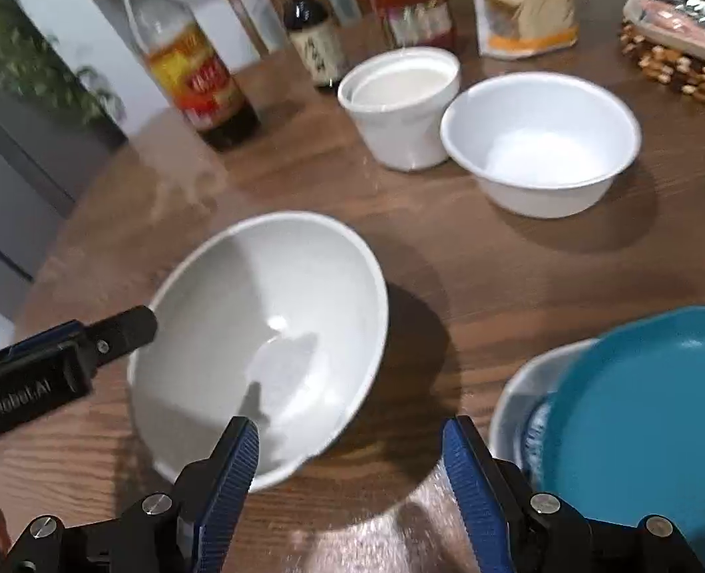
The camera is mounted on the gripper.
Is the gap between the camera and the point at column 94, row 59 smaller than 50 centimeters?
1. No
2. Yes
1. No
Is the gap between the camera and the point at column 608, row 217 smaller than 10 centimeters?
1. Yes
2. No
2. No
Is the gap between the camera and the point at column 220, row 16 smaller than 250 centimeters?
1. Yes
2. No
1. Yes
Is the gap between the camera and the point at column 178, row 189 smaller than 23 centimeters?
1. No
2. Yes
1. No
